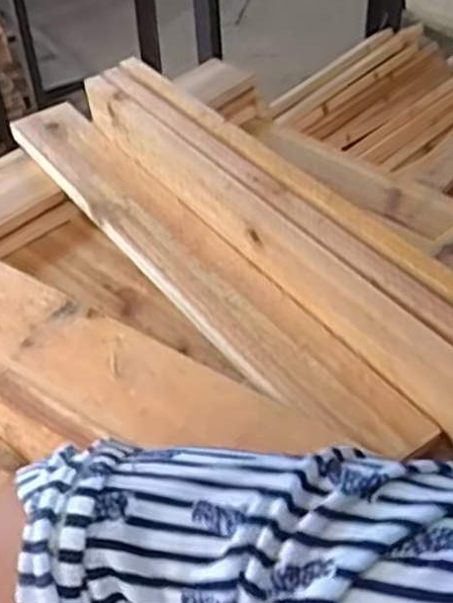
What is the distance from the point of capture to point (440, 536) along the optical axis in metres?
0.209

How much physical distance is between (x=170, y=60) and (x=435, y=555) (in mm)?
2430

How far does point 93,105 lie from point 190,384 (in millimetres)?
343

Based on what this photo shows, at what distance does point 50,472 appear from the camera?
26.5 centimetres

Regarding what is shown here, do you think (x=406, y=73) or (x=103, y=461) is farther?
(x=406, y=73)

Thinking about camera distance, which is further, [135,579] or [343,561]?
[135,579]

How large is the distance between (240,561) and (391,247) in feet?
1.001

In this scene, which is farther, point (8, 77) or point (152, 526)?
point (8, 77)

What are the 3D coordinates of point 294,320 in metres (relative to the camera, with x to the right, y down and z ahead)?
(0.048, 0.014, 0.502)

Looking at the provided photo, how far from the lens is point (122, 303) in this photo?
1.988 feet

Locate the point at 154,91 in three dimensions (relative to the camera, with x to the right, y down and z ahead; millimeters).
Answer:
(-63, -185, 645)

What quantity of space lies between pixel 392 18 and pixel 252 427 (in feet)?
4.095

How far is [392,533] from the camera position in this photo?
21.2 cm

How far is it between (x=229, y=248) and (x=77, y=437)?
0.596 ft

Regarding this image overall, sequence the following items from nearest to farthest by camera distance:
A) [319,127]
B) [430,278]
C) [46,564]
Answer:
[46,564] → [430,278] → [319,127]

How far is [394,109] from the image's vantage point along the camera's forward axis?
1.200m

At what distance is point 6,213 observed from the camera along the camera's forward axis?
2.141 feet

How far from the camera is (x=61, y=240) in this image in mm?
665

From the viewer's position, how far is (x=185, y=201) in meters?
0.600

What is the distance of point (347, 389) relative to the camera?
0.455m

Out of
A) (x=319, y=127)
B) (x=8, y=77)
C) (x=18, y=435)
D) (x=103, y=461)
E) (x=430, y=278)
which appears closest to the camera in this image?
(x=103, y=461)

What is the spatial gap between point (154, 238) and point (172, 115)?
0.381 ft

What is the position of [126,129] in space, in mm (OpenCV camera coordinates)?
(-88, -152, 645)
